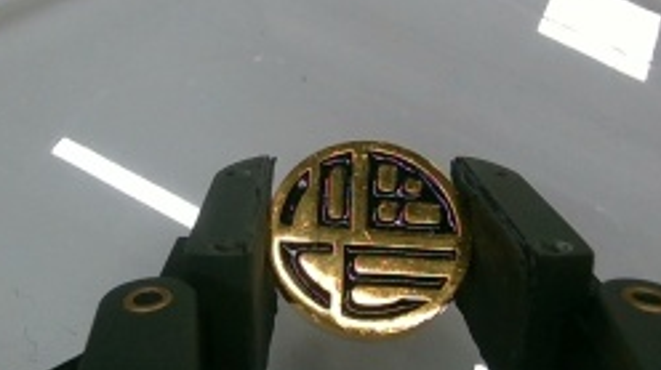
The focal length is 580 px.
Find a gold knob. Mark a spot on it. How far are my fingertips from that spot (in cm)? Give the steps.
Where the fingertips would meet: pixel (362, 203), depth ≈ 11.2 cm
Gold knob: pixel (366, 240), depth ≈ 8.8 cm
Ahead = object depth − fingertip depth = 8.8 − 11.2 = -2.4 cm
Right of the fingertips ≈ -0.1 cm
Down from the fingertips ≈ 0.4 cm
Distance = √(ahead² + right² + down²) = √((-2.4)² + (-0.1)² + 0.4²) = 2.4 cm
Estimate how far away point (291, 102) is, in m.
0.152
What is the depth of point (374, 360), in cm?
12.2
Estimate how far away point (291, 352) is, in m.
0.123
